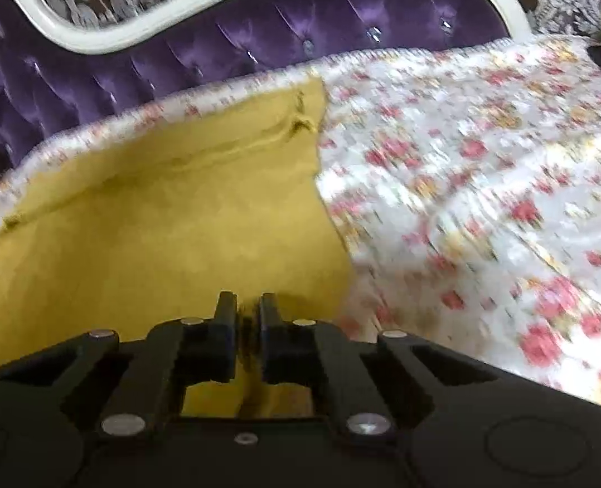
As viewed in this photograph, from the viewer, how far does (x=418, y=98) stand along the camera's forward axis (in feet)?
1.401

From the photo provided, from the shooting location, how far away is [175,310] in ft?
0.827

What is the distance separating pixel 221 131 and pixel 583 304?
39.6 cm

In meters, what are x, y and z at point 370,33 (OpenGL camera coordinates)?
(0.104, 0.288, -0.520)

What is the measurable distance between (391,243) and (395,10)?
38.7 cm

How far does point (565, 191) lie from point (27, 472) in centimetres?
32.6

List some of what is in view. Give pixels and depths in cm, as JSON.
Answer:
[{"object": "floral bedspread", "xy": [494, 205], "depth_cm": 27.0}, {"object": "yellow garment", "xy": [160, 233], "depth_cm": 33.5}]

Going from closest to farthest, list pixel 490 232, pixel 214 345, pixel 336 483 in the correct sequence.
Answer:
pixel 336 483 → pixel 214 345 → pixel 490 232

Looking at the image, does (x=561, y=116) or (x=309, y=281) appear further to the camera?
(x=561, y=116)

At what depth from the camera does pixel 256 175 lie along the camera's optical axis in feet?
1.194

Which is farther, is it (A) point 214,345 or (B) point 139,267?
(B) point 139,267

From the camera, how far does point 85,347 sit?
7.7 cm

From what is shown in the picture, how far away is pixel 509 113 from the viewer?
361 millimetres

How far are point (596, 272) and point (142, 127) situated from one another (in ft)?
1.968

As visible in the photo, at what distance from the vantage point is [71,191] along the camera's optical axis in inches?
17.71

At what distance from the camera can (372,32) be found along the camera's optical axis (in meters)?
0.519

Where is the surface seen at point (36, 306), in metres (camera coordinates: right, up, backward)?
(-0.218, -0.058, -0.295)

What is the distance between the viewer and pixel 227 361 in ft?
0.313
